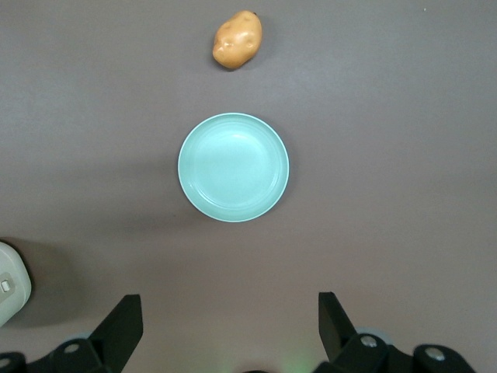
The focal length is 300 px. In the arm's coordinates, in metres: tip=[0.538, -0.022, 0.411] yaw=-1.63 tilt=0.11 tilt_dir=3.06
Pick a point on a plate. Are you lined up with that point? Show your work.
Plate: pixel (233, 167)
Spot straight below the gripper: (247, 163)
Offset right in the picture ~ -0.027 m
Offset up in the picture ~ -0.007 m
Picture right, in the arm's axes = (cos(yaw), sin(yaw)) = (cos(-1.63), sin(-1.63)) = (-0.059, -0.998)
Picture up, in the arm's axes = (-sin(yaw), cos(yaw)) = (0.998, -0.059)
Move = offset right * picture right + offset up * picture up = -0.027 * (-0.059, -0.998) + (-0.007) * (0.998, -0.059) = (-0.005, 0.027) m
Goal = tip + move = (0.538, -0.022) + (-0.005, 0.027) = (0.533, 0.005) m
Distance to move = sqrt((-0.005)**2 + 0.027**2) = 0.027 m
Lined up (within 0.02 m)? 0.027 >= 0.02, so no
